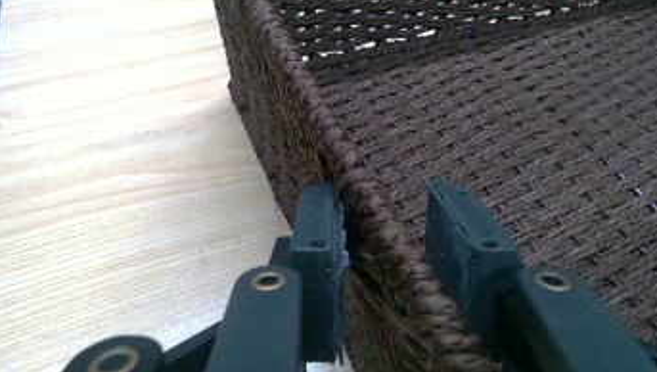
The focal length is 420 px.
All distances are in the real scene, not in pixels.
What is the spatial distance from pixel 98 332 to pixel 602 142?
0.927 ft

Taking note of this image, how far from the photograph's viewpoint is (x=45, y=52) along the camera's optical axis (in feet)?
0.994

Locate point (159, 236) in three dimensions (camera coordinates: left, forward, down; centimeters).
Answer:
(8.7, 21.8, 2.6)

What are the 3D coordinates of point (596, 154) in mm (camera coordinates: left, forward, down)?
(-153, 231, -18)

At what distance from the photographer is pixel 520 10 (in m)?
0.300

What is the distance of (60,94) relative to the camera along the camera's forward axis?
0.913 feet

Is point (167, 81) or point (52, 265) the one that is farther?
point (167, 81)

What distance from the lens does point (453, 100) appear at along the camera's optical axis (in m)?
0.255

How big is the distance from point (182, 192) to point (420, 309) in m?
0.190

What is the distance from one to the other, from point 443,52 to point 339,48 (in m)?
0.074

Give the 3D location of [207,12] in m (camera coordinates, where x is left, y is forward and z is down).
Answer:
(0.096, 0.336, -0.138)

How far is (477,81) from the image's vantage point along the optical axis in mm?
269

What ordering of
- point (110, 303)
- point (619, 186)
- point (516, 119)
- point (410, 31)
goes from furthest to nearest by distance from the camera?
point (410, 31) → point (516, 119) → point (619, 186) → point (110, 303)

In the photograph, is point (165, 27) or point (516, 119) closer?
point (516, 119)

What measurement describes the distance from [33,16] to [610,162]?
416mm

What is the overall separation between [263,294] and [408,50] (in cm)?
25.1

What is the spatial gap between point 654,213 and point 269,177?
0.664ft

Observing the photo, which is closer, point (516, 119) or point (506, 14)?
point (516, 119)

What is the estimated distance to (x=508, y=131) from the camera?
241 mm

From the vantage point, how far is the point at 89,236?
0.217m

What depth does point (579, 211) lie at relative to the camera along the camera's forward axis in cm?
20.7

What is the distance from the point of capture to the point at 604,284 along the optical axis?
183 mm

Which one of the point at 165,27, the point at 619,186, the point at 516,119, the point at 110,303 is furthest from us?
the point at 165,27
